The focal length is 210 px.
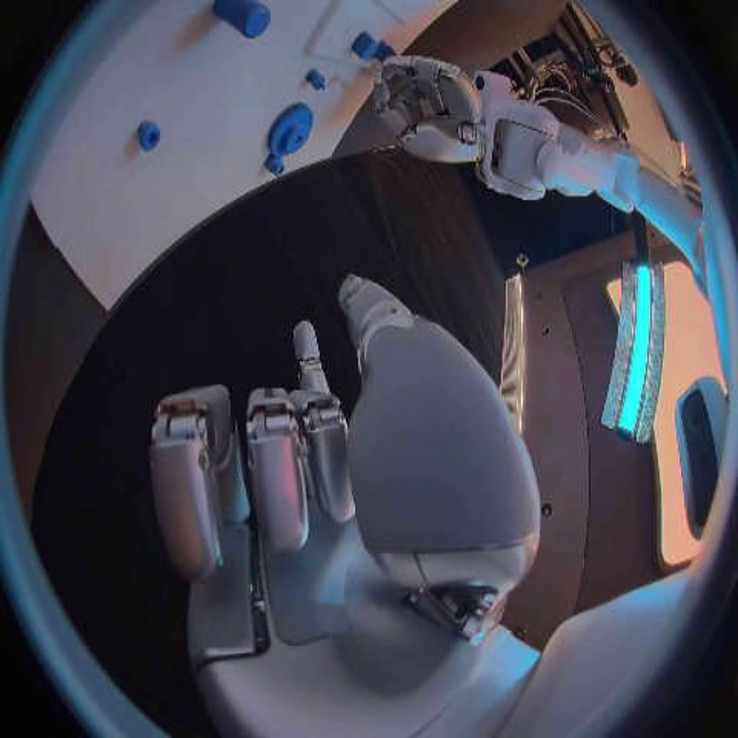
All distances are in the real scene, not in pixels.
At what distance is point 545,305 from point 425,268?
1653mm

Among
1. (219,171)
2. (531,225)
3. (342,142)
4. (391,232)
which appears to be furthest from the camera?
(531,225)

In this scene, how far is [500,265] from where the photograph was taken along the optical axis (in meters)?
2.275

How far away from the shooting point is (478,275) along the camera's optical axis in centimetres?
161.0

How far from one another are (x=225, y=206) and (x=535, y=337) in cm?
226.0

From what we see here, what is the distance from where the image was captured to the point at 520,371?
4.982ft

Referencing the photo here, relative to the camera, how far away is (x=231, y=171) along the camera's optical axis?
0.522 ft

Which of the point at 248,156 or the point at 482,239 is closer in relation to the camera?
the point at 248,156

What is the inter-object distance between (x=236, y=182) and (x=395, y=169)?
4.139 ft

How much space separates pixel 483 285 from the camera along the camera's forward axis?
64.97 inches

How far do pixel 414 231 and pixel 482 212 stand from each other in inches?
70.86

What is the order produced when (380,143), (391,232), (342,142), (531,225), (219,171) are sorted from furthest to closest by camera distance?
(531,225) → (391,232) → (380,143) → (342,142) → (219,171)

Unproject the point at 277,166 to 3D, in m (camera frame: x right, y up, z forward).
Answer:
(-0.108, 0.203, 0.200)

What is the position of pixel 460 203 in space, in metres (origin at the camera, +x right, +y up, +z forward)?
(0.955, 1.307, 1.675)

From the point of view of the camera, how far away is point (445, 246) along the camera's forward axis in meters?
1.272

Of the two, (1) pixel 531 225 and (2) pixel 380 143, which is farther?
(1) pixel 531 225

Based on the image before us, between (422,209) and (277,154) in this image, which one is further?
(422,209)

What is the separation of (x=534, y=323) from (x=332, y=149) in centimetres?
221.7

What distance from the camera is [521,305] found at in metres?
1.870

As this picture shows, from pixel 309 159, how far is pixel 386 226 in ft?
2.392

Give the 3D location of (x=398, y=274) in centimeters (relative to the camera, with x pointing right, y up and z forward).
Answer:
(16.2, 34.8, 91.2)

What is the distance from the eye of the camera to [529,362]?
149.2cm

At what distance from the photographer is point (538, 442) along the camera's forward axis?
1.127 meters
